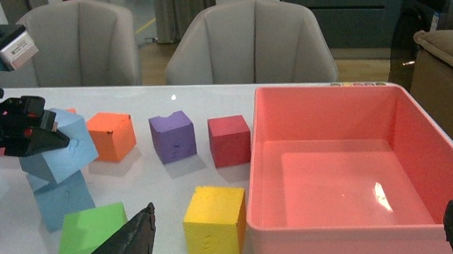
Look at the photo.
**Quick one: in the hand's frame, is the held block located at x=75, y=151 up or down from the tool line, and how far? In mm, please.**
Down: 163 mm.

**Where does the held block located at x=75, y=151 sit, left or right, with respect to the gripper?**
Left.

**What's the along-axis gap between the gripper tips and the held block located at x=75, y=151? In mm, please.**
Roughly 283 mm.

